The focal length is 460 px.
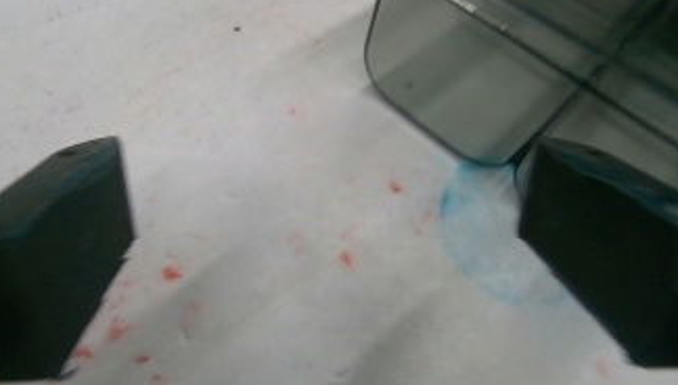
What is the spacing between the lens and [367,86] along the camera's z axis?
0.532 feet

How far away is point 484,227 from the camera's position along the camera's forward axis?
0.456 ft

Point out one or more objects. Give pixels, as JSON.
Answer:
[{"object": "box", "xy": [528, 53]}]

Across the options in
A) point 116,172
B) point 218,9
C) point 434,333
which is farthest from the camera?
point 218,9

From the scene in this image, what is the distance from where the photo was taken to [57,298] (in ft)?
0.216

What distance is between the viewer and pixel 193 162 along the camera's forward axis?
0.432 ft

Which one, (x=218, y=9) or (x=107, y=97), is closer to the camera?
(x=107, y=97)

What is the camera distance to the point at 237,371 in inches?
4.10

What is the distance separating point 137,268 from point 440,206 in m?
0.088

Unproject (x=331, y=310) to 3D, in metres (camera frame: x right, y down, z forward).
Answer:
(-0.002, 0.030, 0.116)

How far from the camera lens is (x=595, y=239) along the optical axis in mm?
77

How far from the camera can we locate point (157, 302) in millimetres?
108

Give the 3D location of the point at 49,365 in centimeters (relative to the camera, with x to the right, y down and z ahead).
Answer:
(-4.2, 2.5, 6.3)

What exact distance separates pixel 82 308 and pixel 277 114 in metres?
0.090

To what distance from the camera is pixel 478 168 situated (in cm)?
15.1

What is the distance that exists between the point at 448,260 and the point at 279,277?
1.89 inches

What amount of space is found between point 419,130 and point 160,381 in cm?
10.8

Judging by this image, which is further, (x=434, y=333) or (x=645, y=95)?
(x=645, y=95)
